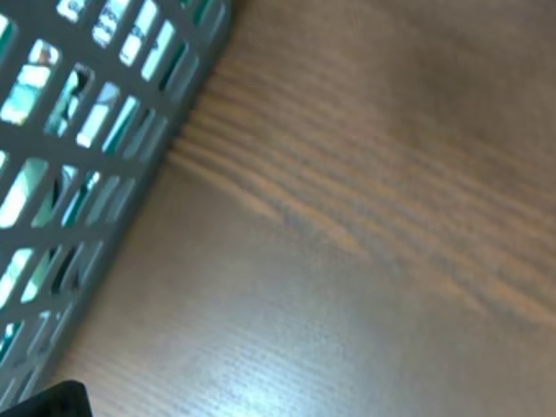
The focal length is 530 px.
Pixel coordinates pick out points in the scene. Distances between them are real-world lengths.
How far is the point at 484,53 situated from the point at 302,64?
0.114m

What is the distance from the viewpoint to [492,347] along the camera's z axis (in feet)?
0.992

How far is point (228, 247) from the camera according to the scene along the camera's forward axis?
337 mm

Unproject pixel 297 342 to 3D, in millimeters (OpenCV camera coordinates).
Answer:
(13, 81, 324)

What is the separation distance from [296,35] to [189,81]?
0.243ft

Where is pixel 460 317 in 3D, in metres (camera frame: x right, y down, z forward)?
(0.109, 0.066, 0.307)

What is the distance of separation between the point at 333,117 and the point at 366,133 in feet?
0.075

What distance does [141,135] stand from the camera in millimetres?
296

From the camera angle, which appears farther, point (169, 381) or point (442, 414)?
point (169, 381)

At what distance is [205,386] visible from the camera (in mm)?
332

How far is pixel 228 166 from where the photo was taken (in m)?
0.341

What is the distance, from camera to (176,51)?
29.2cm

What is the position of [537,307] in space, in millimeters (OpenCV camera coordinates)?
(155, 60, 299)

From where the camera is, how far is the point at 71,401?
0.094 metres

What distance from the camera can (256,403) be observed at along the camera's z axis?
326 millimetres

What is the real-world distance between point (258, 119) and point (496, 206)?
0.157 meters

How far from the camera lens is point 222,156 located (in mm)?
342

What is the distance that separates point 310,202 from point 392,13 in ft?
0.425

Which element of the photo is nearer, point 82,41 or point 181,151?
point 82,41

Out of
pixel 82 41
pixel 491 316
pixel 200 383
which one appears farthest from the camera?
pixel 200 383

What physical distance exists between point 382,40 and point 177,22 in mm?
130

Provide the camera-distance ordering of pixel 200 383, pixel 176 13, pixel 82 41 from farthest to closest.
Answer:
pixel 200 383, pixel 176 13, pixel 82 41
